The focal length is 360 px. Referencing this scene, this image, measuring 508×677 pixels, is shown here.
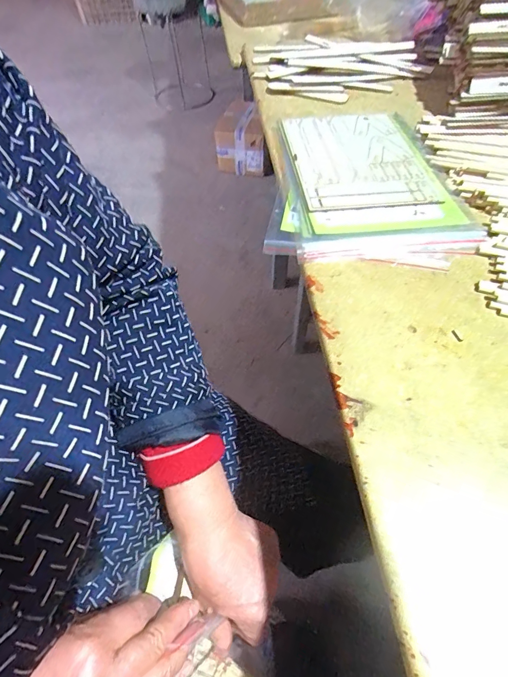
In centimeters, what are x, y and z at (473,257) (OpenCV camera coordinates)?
(19.0, -7.1, 31.0)

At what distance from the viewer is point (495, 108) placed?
16.47 inches

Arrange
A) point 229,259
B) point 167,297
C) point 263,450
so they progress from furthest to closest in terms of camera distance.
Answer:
point 229,259 > point 263,450 > point 167,297

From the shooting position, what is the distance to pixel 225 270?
139.5cm

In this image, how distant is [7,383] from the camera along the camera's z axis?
13.2 cm

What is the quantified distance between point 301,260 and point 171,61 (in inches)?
89.00

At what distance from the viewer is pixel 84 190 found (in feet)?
0.80

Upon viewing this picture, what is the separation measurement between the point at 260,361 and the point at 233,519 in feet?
2.70

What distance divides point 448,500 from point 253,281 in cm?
112.6

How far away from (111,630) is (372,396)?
8.83 inches

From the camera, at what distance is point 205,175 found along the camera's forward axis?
1558 millimetres

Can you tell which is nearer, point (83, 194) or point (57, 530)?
point (57, 530)

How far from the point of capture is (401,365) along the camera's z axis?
249mm

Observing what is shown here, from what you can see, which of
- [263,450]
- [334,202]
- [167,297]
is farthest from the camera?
[263,450]

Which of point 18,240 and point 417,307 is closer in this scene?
point 18,240

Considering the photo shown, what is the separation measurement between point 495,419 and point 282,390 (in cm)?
83.7

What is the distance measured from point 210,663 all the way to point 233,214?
1367mm

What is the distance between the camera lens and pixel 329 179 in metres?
0.36

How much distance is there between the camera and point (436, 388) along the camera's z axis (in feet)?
0.78

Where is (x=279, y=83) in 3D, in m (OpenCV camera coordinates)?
(0.035, -0.355, 0.498)

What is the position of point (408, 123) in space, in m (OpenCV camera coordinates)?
(0.188, -0.263, 0.437)

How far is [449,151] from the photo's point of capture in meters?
0.39
